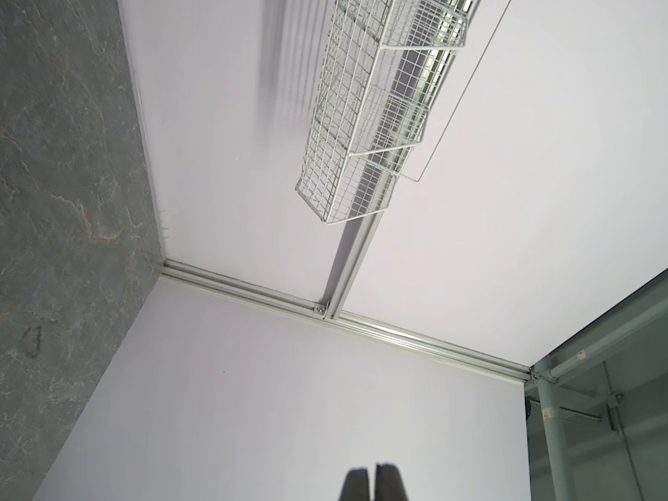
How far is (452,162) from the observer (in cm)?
56.5

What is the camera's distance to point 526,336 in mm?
851

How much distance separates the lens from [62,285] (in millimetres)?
513

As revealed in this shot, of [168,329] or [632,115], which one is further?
[168,329]

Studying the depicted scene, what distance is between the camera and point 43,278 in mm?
474

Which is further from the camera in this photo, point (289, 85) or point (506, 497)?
point (506, 497)

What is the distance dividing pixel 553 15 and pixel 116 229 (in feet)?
2.110

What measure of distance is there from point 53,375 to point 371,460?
572 mm

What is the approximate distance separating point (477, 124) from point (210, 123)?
40.9 cm

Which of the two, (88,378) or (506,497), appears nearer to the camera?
(88,378)

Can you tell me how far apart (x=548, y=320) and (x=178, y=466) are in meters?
0.796

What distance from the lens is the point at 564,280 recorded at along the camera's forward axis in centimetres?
69.7

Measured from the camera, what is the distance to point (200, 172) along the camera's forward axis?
0.703 m

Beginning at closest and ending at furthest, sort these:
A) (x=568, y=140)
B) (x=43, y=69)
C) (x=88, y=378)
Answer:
1. (x=43, y=69)
2. (x=568, y=140)
3. (x=88, y=378)

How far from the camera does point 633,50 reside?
0.416 meters

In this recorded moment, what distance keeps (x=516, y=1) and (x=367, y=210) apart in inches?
13.05

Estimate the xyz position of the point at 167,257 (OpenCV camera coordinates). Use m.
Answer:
(-0.379, 0.019, 0.900)

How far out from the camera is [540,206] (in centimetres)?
58.9

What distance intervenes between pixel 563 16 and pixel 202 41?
447 millimetres

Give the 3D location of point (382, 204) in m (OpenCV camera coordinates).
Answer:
(0.084, -0.070, 0.635)

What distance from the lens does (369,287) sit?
82.6 cm

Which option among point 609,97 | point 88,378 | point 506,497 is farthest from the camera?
point 506,497

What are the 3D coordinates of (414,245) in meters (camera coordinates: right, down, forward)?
(0.158, -0.006, 0.709)
